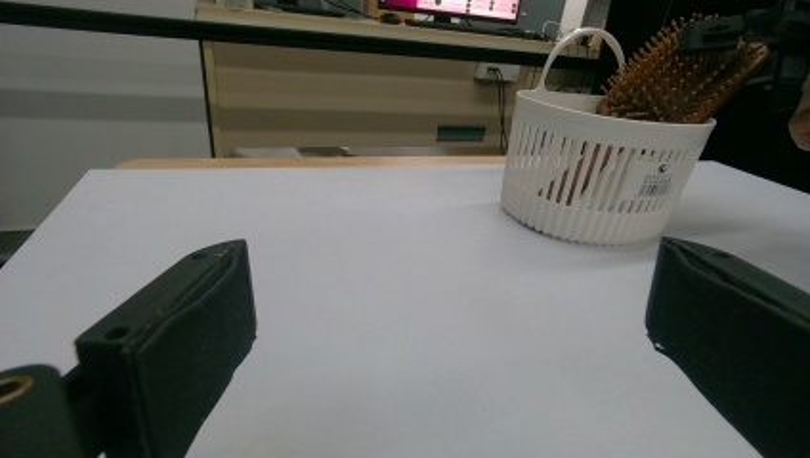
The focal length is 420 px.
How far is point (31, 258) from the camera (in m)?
0.244
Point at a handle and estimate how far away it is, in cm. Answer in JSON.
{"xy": [585, 31], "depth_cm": 35.8}
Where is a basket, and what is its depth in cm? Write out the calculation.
Position in the image: (596, 168)
Edge pixels: (516, 104), (683, 185)
Apparent size = √((683 - 516)² + (185 - 104)²) = 186 px
True size ≈ 14.5 cm
Depth = focal length × true size / apparent size = 420 × 14.5 / 186 = 32.7 cm
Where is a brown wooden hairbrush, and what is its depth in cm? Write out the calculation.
Position in the image: (673, 86)
Edge pixels: (647, 44), (714, 113)
Apparent size = √((714 - 647)² + (113 - 44)²) = 96 px
True size ≈ 7.7 cm
Depth = focal length × true size / apparent size = 420 × 7.7 / 96 = 33.7 cm
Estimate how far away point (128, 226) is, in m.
0.290
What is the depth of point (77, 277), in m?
0.233
